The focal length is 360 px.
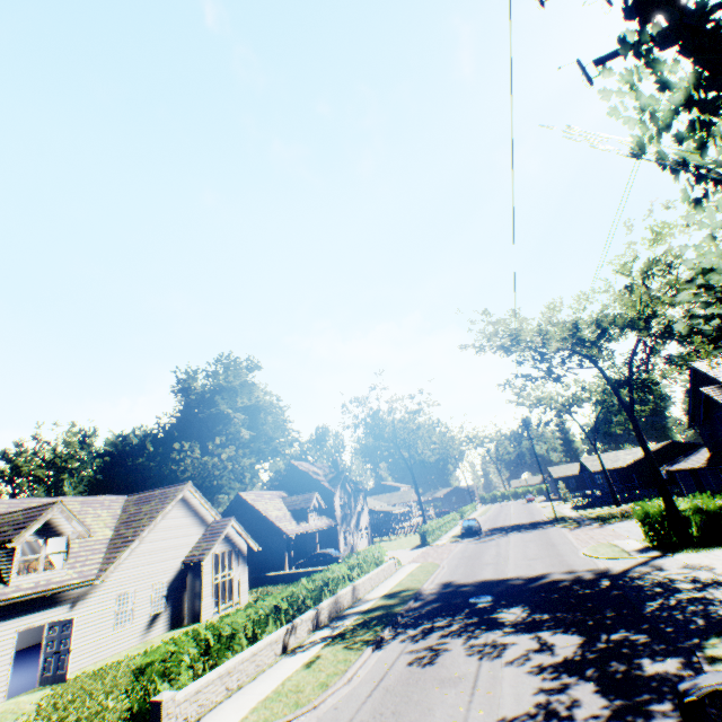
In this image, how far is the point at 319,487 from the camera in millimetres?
43188

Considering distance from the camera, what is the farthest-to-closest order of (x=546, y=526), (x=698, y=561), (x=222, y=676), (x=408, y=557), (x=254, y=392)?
(x=254, y=392) → (x=546, y=526) → (x=408, y=557) → (x=698, y=561) → (x=222, y=676)

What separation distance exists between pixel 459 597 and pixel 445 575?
5.52 meters

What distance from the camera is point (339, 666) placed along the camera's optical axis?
11461 millimetres

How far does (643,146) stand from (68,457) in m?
79.9

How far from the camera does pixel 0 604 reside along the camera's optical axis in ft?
45.1

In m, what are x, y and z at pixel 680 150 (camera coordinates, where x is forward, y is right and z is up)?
(3.55, 3.14, 2.07)

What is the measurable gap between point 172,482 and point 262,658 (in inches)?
1992

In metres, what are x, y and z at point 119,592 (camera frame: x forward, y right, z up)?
(18.03, -12.09, -11.58)

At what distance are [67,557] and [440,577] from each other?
776 inches

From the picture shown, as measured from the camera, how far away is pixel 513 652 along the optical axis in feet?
34.9

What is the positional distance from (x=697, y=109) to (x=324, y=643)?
17250 millimetres

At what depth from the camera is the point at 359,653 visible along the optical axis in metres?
12.2

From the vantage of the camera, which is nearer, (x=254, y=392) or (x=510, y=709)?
(x=510, y=709)

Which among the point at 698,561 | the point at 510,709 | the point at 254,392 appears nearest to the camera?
the point at 510,709

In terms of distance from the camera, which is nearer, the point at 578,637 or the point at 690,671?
the point at 690,671

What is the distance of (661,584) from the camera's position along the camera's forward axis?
1404 centimetres

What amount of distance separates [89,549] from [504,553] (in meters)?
25.9

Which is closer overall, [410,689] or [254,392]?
[410,689]

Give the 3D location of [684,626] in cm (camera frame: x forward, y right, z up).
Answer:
(1041, 932, -766)

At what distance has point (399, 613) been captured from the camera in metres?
15.9

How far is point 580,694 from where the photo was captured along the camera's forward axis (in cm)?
812

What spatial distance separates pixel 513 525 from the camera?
141 feet
